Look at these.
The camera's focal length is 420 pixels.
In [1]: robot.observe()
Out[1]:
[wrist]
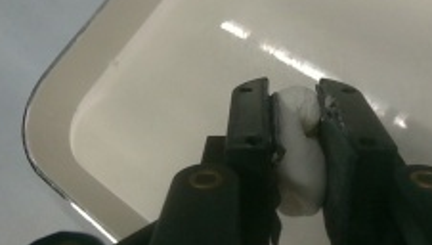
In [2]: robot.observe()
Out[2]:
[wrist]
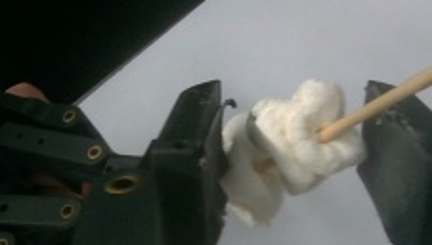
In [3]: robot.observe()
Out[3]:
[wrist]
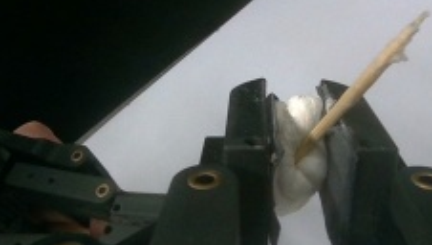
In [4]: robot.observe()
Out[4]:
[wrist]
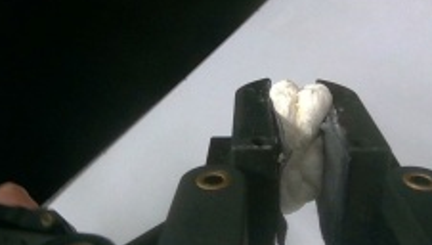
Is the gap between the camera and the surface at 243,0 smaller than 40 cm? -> no
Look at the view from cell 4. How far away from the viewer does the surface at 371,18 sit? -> 38.5 cm
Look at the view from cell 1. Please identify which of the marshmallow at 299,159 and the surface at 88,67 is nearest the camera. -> the marshmallow at 299,159
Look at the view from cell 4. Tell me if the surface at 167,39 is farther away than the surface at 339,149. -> yes
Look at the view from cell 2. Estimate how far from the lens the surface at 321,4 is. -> 34.2 cm
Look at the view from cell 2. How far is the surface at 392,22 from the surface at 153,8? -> 40.8 cm
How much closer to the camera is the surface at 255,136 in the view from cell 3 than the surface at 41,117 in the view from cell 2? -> 11.6 cm
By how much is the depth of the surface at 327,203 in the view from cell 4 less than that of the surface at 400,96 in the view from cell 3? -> 19.2 cm
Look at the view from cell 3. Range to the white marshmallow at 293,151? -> 9.6 cm
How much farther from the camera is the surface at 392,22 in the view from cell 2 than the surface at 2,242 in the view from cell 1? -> 12.9 cm
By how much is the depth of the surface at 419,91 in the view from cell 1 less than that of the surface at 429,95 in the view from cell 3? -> 13.2 cm
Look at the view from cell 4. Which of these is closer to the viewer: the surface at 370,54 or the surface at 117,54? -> the surface at 370,54
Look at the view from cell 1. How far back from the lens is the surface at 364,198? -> 7.5 cm
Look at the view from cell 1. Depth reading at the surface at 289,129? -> 9.5 cm
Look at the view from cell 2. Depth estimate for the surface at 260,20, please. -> 37.3 cm
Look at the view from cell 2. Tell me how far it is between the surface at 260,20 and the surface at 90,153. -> 23.8 cm
